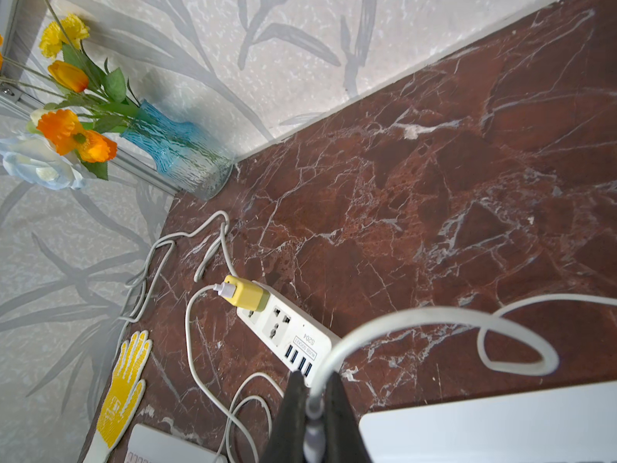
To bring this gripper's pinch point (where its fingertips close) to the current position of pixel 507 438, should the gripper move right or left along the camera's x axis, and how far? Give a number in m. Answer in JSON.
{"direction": "right", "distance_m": 0.137}

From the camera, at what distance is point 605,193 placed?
0.196 meters

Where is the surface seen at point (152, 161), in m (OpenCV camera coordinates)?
(-0.419, -0.174, 0.709)

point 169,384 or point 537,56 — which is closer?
point 537,56

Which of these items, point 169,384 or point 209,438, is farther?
point 169,384

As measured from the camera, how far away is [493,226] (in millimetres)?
234

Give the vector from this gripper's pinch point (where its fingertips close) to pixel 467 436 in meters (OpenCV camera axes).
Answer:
(0.116, 0.091, 0.096)

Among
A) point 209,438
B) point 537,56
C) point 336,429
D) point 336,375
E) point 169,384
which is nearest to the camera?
point 336,429

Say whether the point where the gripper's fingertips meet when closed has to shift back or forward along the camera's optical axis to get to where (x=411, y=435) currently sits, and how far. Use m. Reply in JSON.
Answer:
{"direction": "forward", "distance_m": 0.116}

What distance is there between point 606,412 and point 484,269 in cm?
10.5

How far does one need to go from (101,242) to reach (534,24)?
87.3cm

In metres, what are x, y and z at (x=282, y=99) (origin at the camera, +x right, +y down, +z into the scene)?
(-0.048, -0.231, 0.490)

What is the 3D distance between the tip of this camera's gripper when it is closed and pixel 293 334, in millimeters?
199

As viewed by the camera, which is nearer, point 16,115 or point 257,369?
point 257,369

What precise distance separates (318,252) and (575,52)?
1.065 ft

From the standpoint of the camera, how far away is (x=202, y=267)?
48.1cm

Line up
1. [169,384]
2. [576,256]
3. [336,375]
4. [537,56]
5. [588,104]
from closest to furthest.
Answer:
1. [336,375]
2. [576,256]
3. [588,104]
4. [537,56]
5. [169,384]

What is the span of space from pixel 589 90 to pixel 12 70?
0.864 metres

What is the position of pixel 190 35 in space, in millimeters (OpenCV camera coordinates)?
(-186, -289, 416)

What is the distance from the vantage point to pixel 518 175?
0.237 metres

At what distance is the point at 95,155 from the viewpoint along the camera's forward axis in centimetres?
33.8

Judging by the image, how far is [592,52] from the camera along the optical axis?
0.239 m

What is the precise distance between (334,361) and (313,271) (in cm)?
25.2

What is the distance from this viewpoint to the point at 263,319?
320 mm

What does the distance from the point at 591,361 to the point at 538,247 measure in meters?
0.080

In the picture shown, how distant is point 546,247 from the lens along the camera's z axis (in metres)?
0.205

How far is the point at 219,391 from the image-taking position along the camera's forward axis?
1.186 ft
